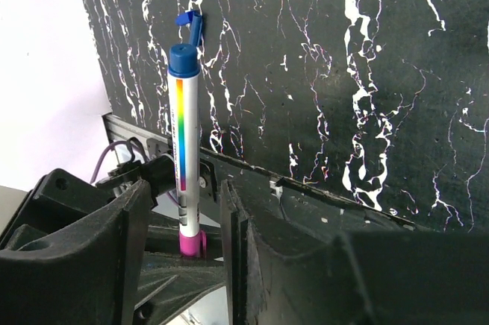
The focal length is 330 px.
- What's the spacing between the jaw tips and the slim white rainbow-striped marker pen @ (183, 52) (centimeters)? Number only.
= 6.4
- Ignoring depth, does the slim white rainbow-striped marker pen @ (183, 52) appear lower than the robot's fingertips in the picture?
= no
